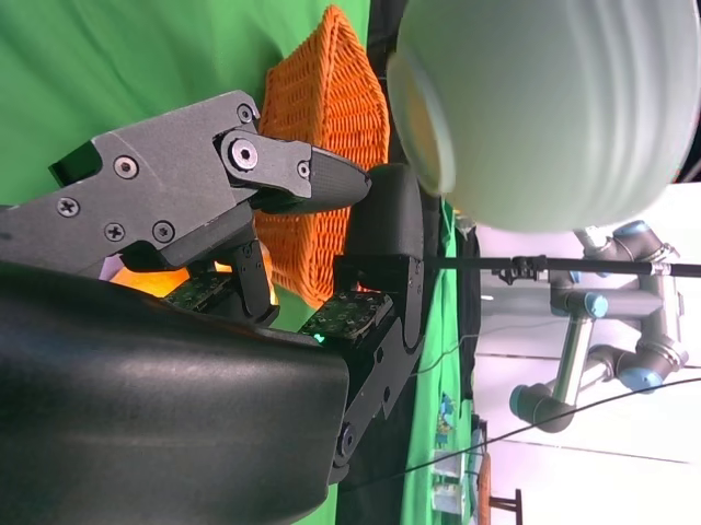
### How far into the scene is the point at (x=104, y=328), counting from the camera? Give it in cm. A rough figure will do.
6

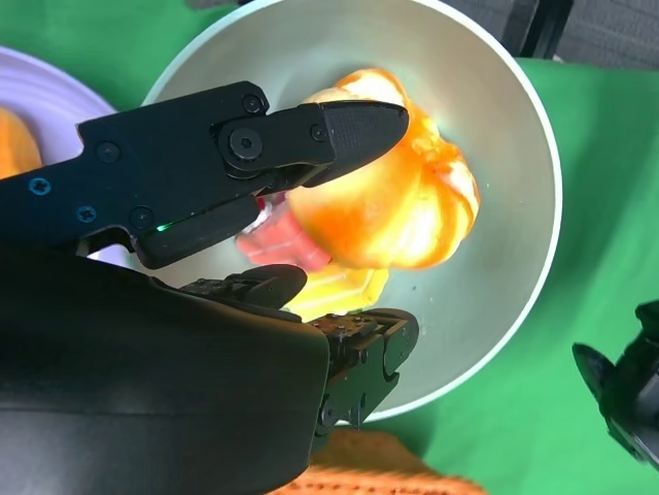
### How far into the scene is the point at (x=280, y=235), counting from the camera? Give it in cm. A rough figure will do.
20

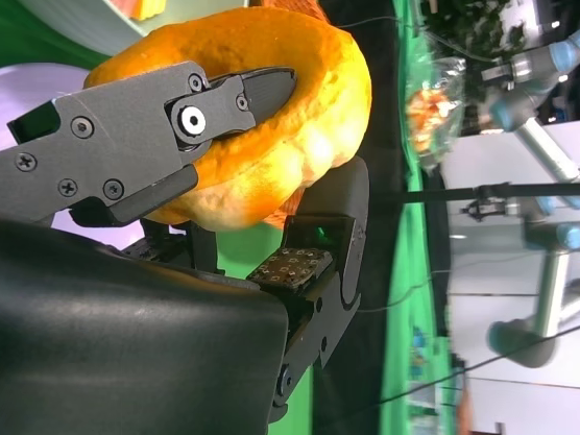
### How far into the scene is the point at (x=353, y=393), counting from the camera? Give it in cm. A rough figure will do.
79

